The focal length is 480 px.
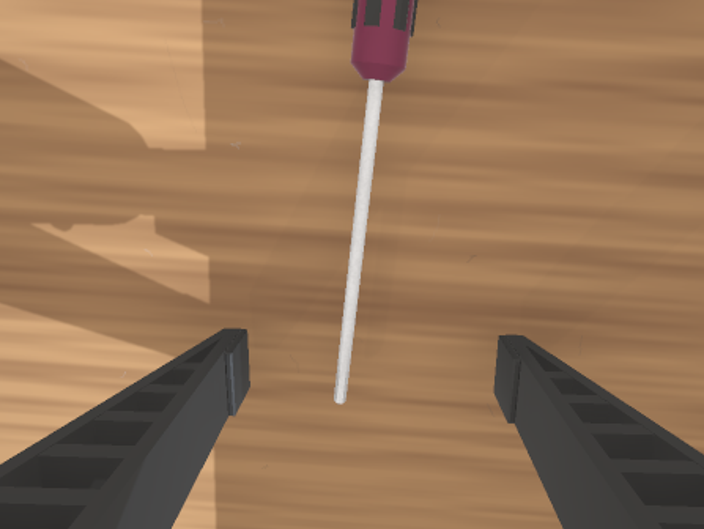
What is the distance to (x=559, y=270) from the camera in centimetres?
12.4

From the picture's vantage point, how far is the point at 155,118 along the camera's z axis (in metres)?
0.119

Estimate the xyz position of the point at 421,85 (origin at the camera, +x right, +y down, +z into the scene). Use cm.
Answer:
(1.7, -4.2, 11.3)

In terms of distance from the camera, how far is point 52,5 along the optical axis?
113mm

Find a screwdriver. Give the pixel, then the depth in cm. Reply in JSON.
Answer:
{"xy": [380, 43], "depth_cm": 10.0}

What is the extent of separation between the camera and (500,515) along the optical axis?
0.483 feet

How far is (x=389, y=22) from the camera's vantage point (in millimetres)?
99

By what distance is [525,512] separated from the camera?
0.480ft

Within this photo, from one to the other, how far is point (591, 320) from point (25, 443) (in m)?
0.167

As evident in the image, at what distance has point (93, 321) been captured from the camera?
135mm

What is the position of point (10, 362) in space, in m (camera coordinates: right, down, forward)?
(-0.097, 0.028, 0.140)

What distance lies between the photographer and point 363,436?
14.2 cm
